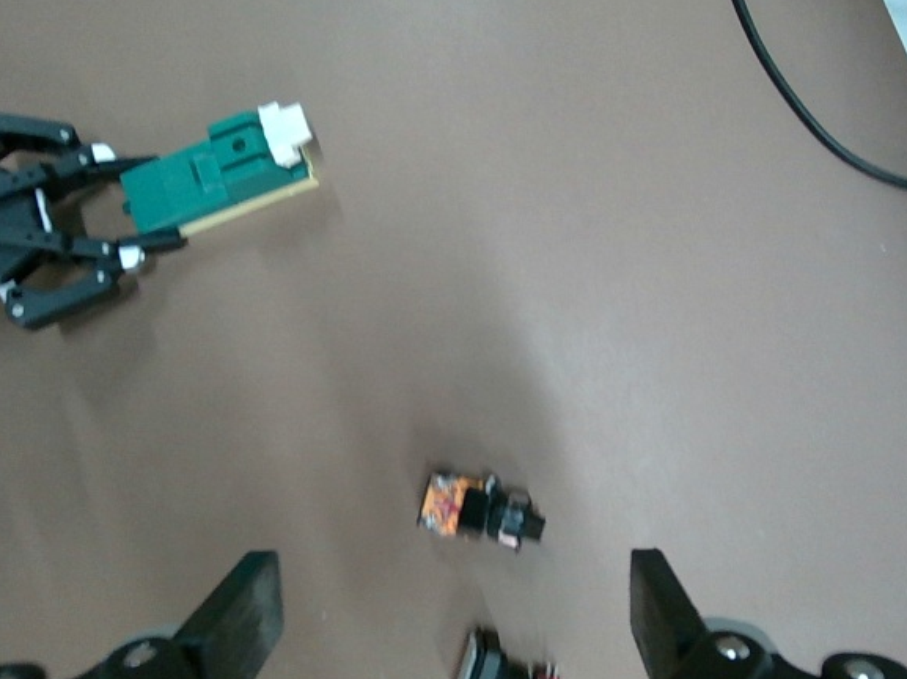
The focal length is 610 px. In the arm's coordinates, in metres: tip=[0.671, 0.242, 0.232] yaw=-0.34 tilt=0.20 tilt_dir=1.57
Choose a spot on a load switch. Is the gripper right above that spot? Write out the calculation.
Load switch: pixel (222, 167)
Where the gripper would land: (499, 465)
Offset right in the picture ≈ -0.168 m
Offset up in the picture ≈ 0.192 m
Picture right, in the arm's axes = (cos(yaw), sin(yaw)) = (cos(-0.34), sin(-0.34)) = (0.943, -0.333)
Picture up, in the arm's axes = (-sin(yaw), cos(yaw)) = (0.333, 0.943)
Move = offset right · picture right + offset up · picture up = -0.168 · (0.943, -0.333) + 0.192 · (0.333, 0.943) = (-0.094, 0.237) m
Target = tip + move = (0.671, 0.242) + (-0.094, 0.237) = (0.577, 0.479) m
Length of the move = √((-0.094)² + 0.237²) = 0.255 m
Lined up (within 0.02 m)? 0.255 ≥ 0.02, so no
